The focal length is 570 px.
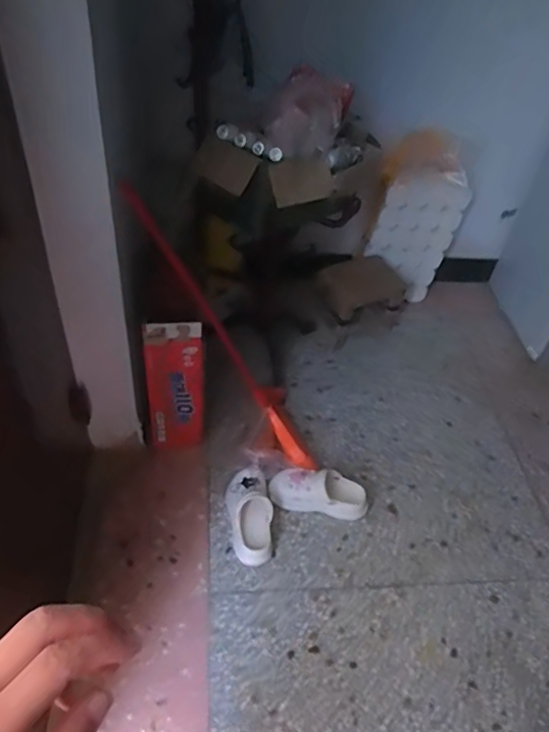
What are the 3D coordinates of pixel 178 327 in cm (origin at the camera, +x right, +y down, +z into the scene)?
(-23.2, -9.2, 137.2)

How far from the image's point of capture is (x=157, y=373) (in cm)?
147.5

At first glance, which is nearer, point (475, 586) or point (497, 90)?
point (475, 586)

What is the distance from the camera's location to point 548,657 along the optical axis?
4.494 ft

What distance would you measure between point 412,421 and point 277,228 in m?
0.765

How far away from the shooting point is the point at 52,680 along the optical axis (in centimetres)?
27.6

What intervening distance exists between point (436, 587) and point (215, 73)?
56.93 inches

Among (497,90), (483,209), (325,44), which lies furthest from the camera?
(483,209)

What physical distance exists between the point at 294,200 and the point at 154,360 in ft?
1.714

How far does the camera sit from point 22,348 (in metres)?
1.467

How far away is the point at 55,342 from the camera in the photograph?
4.886 ft

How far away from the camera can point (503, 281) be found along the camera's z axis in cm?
224.1

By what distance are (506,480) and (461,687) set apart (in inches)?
24.25

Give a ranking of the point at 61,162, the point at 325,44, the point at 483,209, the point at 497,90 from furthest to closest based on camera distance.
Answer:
the point at 483,209 → the point at 497,90 → the point at 325,44 → the point at 61,162

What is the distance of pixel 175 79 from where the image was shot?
4.669ft

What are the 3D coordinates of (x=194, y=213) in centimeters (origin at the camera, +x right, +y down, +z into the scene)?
(-23.0, -43.8, 163.9)

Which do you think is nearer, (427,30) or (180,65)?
(180,65)

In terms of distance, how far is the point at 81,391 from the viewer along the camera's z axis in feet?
5.177

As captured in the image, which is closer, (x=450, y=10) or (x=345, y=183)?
(x=345, y=183)

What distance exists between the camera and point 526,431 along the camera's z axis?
72.54 inches

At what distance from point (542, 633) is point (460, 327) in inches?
44.40

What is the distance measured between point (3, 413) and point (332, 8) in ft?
4.815

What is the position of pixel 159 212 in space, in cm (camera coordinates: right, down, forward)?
(-35.2, -47.1, 175.2)
